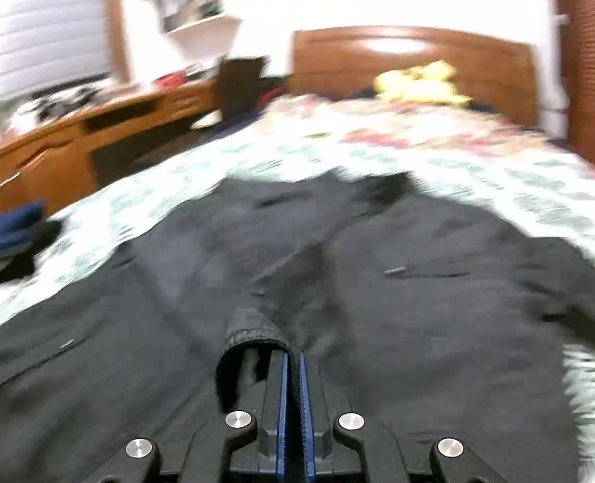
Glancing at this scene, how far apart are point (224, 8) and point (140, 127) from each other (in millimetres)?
1002

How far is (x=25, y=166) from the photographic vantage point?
0.85 m

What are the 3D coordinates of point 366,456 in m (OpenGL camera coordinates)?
(0.016, -0.048, -0.059)

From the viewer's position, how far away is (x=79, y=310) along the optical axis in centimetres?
28.5

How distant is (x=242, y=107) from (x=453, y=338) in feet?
4.89

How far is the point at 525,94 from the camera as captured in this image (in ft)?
4.28

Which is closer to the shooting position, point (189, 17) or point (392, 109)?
point (392, 109)

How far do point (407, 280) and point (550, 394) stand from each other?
0.594 feet

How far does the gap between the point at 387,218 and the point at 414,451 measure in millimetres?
384

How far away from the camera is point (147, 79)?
177.2 centimetres

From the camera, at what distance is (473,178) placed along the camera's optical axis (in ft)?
1.96

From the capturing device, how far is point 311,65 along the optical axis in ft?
5.66

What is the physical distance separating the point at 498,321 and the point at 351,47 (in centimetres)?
183.6

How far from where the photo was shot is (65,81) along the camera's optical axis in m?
1.28

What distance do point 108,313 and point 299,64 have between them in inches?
74.20

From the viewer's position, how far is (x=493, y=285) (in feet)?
0.88

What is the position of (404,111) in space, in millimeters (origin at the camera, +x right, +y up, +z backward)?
(496, 619, -1353)

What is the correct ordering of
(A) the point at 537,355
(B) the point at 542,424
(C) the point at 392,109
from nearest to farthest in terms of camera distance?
(B) the point at 542,424
(A) the point at 537,355
(C) the point at 392,109

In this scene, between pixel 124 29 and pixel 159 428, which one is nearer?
pixel 159 428

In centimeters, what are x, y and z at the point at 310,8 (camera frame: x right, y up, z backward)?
(9.1, 147.9, -161.9)

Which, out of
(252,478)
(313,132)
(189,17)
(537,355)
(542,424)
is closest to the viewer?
(252,478)

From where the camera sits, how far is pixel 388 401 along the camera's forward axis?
0.583 ft

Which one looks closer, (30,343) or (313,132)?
(30,343)
